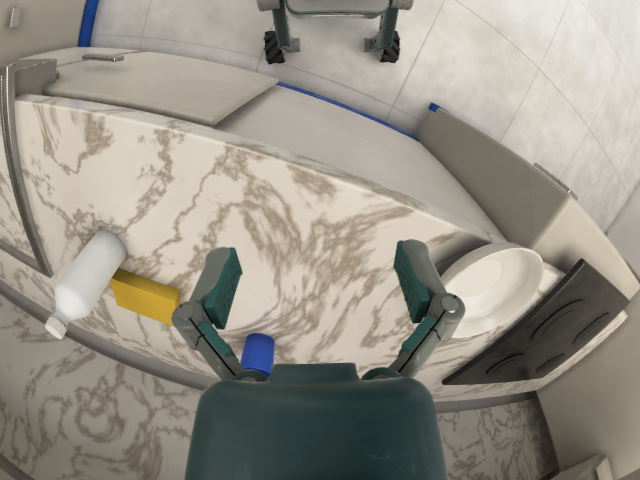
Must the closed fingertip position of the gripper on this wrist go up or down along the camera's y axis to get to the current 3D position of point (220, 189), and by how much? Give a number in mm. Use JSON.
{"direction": "up", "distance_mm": 70}

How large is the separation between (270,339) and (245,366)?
8.1 centimetres

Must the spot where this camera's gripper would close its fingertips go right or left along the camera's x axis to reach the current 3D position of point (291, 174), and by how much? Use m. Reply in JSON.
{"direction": "left", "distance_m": 0.032}

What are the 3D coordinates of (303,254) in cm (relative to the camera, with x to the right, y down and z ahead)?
(-2.3, 2.1, 38.5)

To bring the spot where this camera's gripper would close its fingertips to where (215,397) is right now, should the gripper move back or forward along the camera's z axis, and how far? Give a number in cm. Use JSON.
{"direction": "back", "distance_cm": 6.9}

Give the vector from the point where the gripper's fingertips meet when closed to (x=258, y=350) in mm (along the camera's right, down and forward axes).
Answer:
(-115, 203, 359)

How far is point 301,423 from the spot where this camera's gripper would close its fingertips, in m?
0.079

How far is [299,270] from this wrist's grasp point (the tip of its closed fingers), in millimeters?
289

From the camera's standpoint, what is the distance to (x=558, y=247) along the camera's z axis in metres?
0.447

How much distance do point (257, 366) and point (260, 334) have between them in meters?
0.073

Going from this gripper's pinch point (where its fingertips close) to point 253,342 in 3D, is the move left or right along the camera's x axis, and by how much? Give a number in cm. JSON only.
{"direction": "left", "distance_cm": 12.8}

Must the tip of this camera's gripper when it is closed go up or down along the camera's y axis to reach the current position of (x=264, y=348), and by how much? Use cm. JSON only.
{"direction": "down", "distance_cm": 20.2}

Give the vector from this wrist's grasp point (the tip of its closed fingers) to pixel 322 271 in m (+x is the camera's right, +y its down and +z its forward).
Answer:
(0.005, 0.040, 0.286)

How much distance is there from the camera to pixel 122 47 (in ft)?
2.641

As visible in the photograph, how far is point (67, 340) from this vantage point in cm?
63.1

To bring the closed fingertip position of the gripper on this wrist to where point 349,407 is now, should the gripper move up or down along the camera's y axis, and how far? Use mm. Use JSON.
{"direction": "down", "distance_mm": 28}

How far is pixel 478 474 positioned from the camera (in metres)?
0.749

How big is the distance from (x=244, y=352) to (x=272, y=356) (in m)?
0.055

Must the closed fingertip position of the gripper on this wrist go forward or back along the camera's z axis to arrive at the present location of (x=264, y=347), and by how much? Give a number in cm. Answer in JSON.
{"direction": "forward", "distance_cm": 37.0}

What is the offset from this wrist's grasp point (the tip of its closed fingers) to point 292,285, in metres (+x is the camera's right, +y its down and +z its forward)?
(-0.042, 0.065, 0.306)
